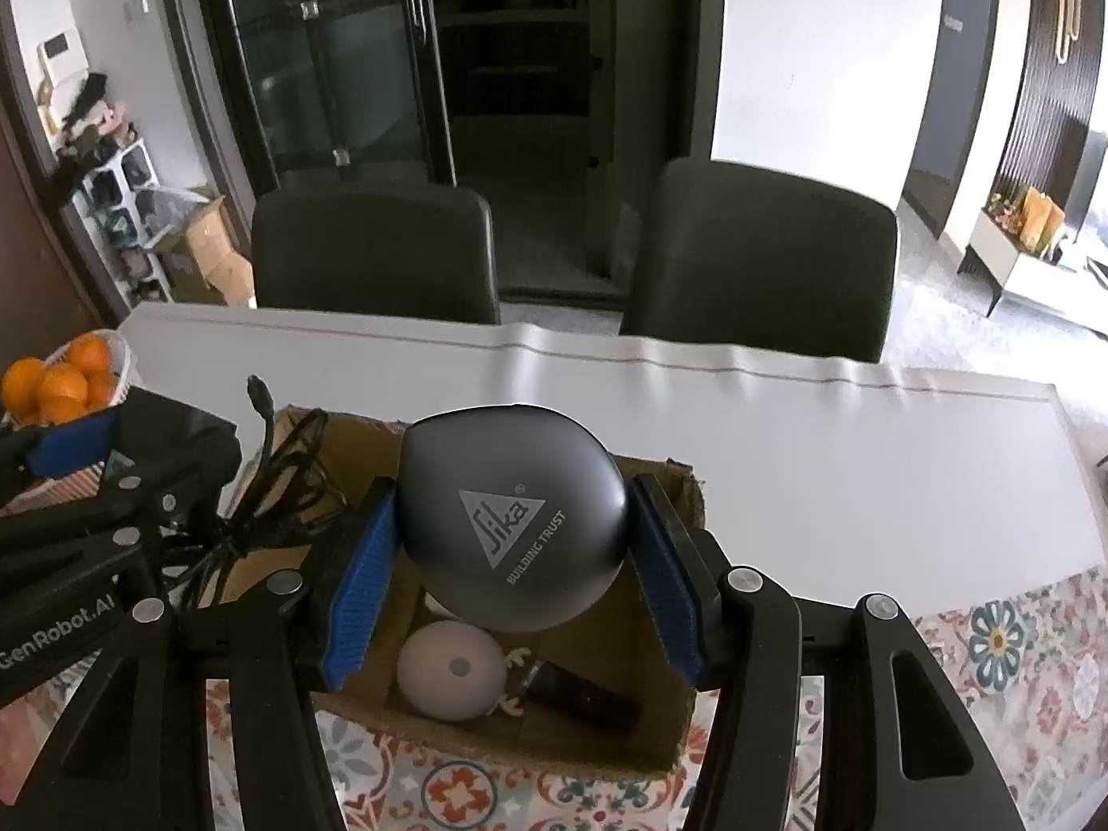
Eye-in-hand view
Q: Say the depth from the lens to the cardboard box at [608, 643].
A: 0.290 m
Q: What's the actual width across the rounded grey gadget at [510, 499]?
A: 0.052 m
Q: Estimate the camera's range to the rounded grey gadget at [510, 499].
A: 0.102 m
